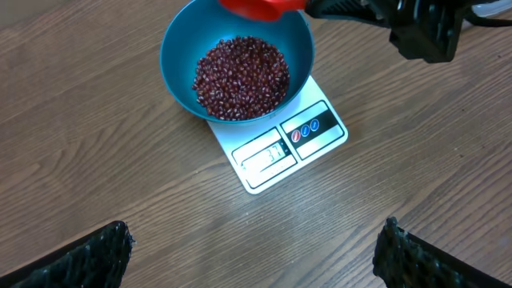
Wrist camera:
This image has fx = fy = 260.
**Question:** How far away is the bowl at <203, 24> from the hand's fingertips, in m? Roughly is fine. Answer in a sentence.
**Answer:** The separation between the fingertips and the bowl at <203, 24> measures 0.30 m.

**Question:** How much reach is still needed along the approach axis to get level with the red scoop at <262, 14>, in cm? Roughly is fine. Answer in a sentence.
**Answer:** Ignoring sideways offset, the red scoop at <262, 14> is ahead of the fingertips along the tool axis by 21 cm.

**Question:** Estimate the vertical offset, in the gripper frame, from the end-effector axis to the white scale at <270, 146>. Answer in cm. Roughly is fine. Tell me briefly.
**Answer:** It's 8 cm down.

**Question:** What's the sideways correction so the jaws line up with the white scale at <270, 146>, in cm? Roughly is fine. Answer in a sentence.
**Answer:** The left-right offset of the white scale at <270, 146> with respect to the end effector is 2 cm to the right.

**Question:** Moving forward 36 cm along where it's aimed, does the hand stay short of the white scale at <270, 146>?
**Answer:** nope

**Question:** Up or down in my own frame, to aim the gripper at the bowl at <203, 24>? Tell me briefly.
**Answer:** Move the gripper up.

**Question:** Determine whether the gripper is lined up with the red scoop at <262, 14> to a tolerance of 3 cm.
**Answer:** nope

